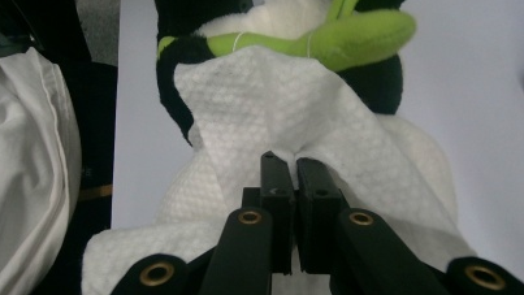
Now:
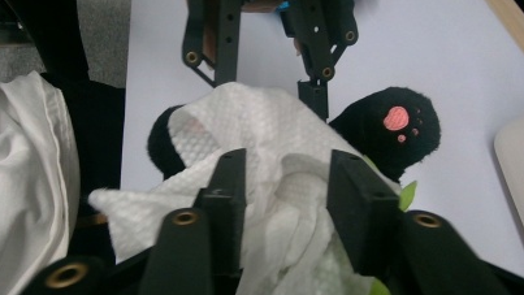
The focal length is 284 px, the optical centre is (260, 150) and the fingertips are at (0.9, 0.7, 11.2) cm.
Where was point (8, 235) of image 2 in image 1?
[5, 199]
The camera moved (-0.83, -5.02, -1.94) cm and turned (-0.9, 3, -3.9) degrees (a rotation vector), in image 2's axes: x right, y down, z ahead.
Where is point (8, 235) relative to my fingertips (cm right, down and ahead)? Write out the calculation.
Match in image 1: (5, 199)
Lens distortion: small
With the camera's turn undone = (5, 199) rotated by (0.9, -3, 3.9) degrees = (-25, 178)
Parallax in y = 178 - 235 = -57 px
Pixels from centre = 178 - 150 = 28 px
Depth = (focal length * move down - pixels from centre * move ahead) / parallax = (284 * (-5.02) - 28 * (-1.94)) / (-57) = (-1425.68 - (-54.32)) / (-57) = -1371.36 / (-57) = 24.1 cm
Right of the camera: about -21.6 cm
Down from the camera: about 7.3 cm
From the fingertips = (right, down, depth) - fingertips = (-21.6, 7.3, 24.1) - (0.9, 0.7, 11.2) = (-22.5, 6.6, 12.9) cm
Between the fingers? no
